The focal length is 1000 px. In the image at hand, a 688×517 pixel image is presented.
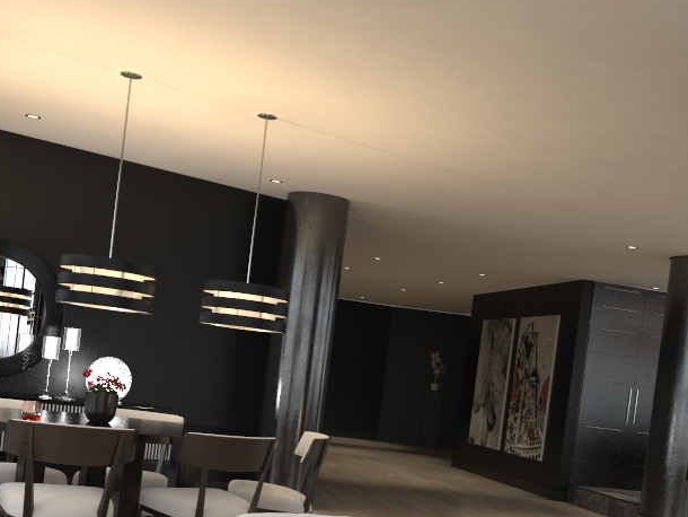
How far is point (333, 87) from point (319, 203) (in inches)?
125

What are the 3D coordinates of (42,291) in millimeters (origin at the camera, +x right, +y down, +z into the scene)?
(-2365, 268, 7923)

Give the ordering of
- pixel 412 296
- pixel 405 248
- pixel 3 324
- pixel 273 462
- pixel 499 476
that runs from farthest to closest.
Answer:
pixel 412 296
pixel 499 476
pixel 405 248
pixel 273 462
pixel 3 324

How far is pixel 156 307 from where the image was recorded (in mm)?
8499

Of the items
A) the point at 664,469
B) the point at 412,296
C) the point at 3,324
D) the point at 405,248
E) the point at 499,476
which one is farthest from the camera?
the point at 412,296

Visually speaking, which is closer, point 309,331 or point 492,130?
point 492,130

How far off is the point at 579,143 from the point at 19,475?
3.73 m

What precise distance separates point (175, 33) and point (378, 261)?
817 cm

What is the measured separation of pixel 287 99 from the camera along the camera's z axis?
19.5ft

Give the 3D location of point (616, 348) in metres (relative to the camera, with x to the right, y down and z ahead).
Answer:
(3.36, 1.10, 12.19)

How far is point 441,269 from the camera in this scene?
1301cm

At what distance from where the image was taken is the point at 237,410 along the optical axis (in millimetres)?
8915

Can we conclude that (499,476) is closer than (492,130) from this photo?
No

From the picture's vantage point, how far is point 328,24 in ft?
15.2

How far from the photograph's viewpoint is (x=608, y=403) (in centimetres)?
1211

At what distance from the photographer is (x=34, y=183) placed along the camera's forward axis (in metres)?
7.95

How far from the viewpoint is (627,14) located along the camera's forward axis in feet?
13.3

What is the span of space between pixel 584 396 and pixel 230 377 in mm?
5106

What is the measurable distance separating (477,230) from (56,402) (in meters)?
4.31

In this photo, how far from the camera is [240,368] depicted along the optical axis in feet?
29.4

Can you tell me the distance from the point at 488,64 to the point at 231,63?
1376 mm

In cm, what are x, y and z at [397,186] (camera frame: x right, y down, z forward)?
(43, -56, 803)
